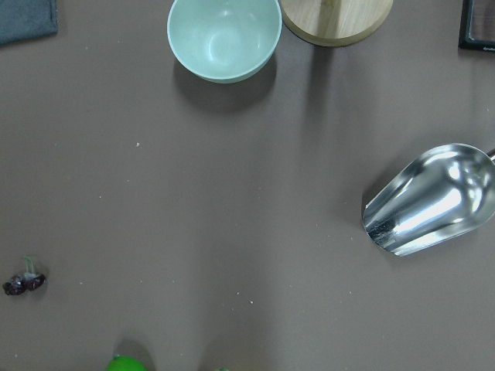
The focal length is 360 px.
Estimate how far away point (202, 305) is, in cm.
44.1
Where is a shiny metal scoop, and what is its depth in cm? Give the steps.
Location: (441, 197)
Edge pixels: (417, 158), (448, 238)
Apparent size = √((448 - 417)² + (238 - 158)²) = 86 px
Actual size ≈ 9.5 cm
Distance = focal length · actual size / apparent size = 360 · 9.5 / 86 = 39.8 cm
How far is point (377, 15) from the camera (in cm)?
44.3
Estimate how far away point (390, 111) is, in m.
0.442
